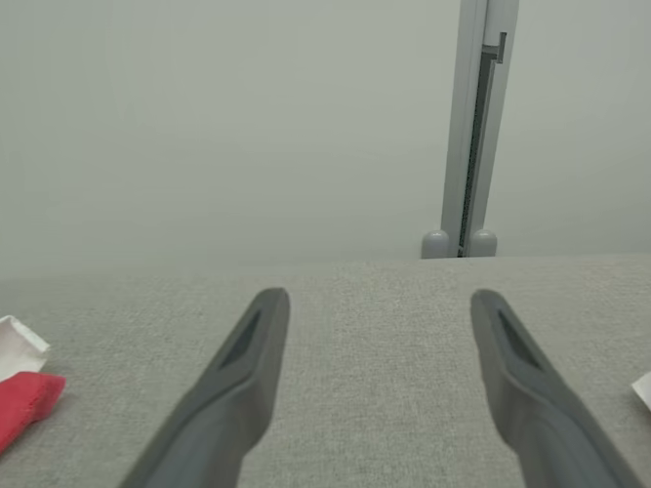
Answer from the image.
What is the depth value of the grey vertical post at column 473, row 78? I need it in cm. 57.9 centimeters
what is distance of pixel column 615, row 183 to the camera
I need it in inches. 24.5 inches
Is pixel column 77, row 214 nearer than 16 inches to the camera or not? no
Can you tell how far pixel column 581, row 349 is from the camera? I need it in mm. 253 millimeters
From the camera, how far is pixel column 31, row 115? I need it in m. 0.633 meters
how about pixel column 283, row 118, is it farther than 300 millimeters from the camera yes
